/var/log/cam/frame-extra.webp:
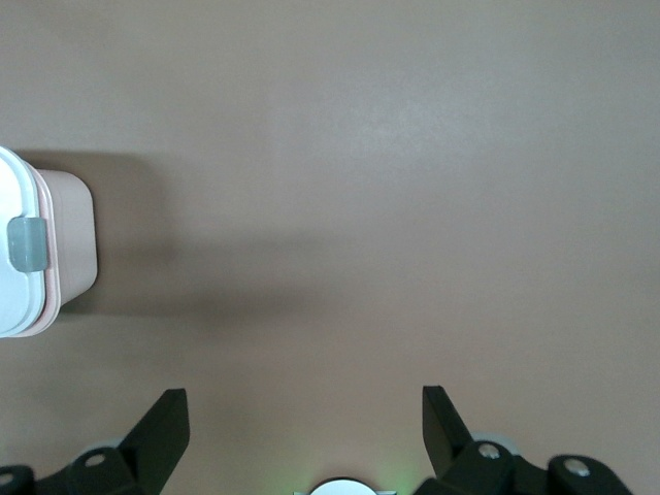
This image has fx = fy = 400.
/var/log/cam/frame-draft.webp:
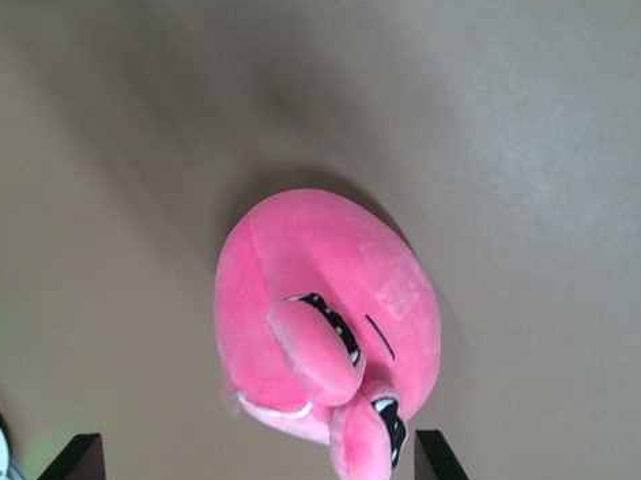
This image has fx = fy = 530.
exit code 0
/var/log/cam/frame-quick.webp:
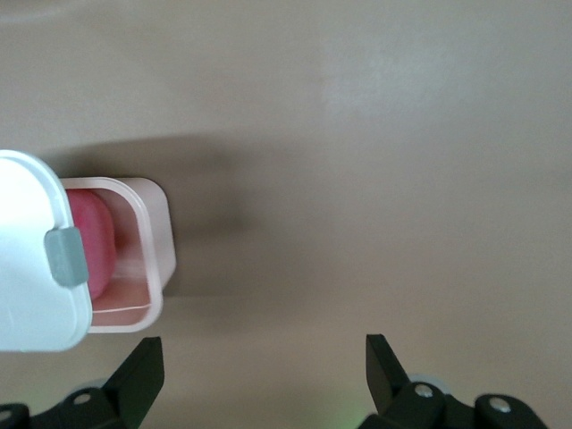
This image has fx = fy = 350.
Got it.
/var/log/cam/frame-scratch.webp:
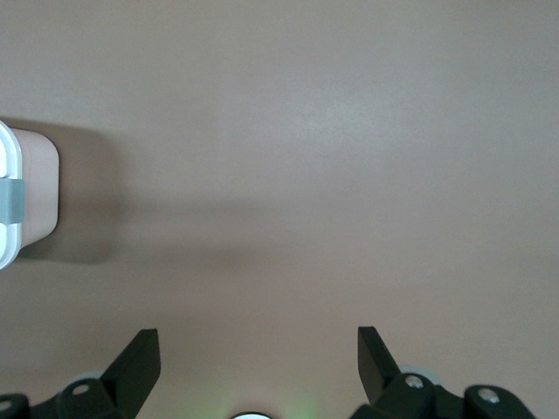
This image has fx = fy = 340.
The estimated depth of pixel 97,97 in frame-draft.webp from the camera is 43 centimetres.
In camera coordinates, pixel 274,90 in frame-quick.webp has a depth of 55 centimetres.
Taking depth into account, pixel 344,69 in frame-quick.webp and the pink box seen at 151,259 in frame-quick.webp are 40 centimetres apart.
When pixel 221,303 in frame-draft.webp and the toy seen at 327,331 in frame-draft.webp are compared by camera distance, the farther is pixel 221,303 in frame-draft.webp.
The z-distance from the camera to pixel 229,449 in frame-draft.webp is 51 centimetres.
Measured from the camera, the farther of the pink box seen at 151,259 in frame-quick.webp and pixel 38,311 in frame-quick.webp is the pink box seen at 151,259 in frame-quick.webp.
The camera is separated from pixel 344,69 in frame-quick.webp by 53 centimetres.
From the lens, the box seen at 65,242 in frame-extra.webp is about 53 centimetres away.
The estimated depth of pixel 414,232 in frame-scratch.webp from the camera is 64 centimetres.
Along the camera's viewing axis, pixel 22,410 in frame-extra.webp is 70 centimetres out.
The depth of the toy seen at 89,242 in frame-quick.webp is 51 centimetres.
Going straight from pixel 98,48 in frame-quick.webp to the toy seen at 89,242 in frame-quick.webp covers 31 centimetres.
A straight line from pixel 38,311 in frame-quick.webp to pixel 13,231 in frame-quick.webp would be 9 centimetres long.
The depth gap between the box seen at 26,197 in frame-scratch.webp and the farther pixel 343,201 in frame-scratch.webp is 12 centimetres.
